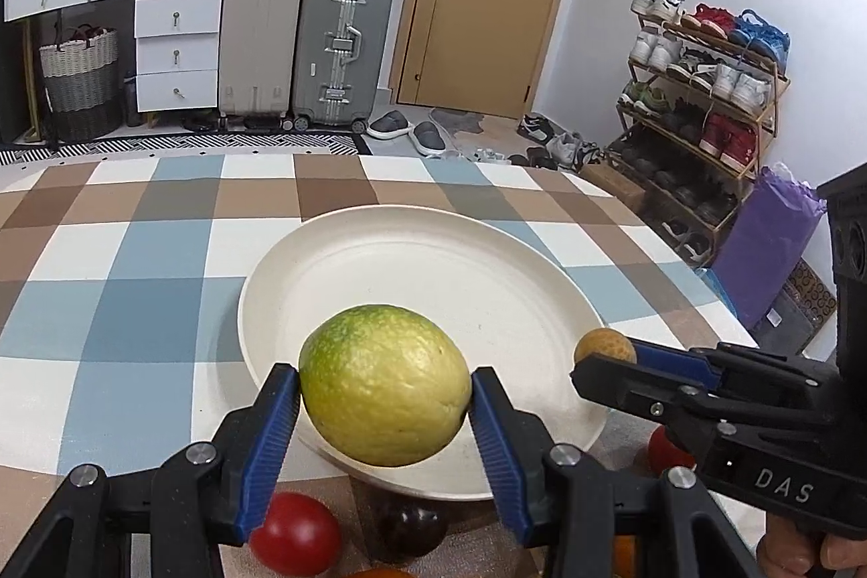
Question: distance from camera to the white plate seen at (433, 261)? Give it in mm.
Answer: 272 mm.

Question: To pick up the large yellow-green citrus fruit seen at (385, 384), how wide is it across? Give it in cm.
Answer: 4.6 cm.

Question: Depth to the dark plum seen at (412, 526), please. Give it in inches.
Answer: 4.8 in.

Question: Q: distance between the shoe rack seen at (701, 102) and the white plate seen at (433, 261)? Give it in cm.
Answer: 161.2 cm.

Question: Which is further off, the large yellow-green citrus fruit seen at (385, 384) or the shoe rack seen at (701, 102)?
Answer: The shoe rack.

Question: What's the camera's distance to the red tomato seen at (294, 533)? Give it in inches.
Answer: 4.3 in.

